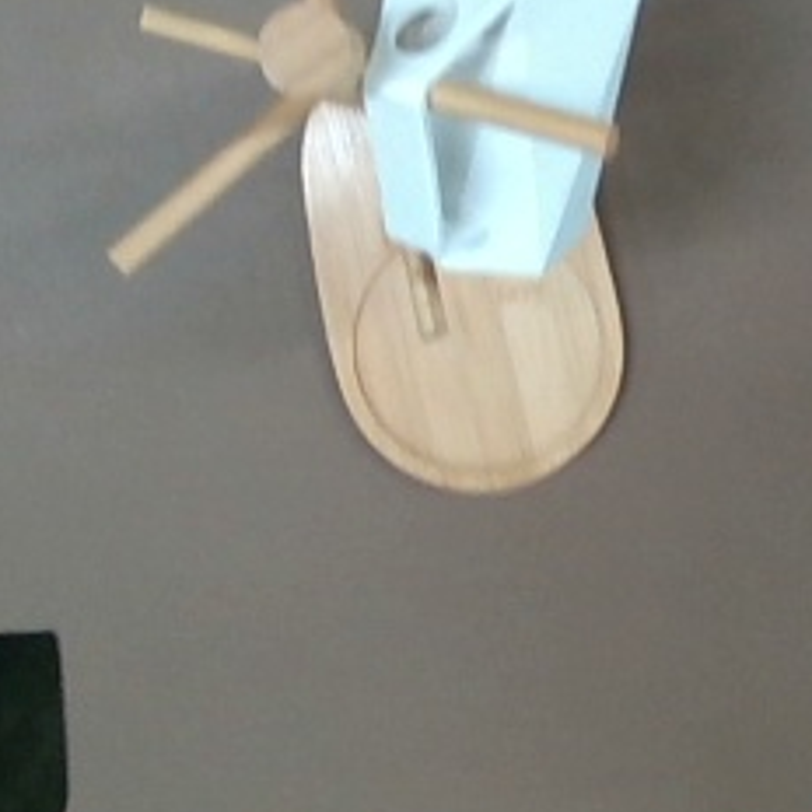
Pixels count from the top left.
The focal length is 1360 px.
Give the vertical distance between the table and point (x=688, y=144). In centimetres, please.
It's 0.0 cm up.
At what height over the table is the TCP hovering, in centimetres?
The tips are 49.1 cm up.
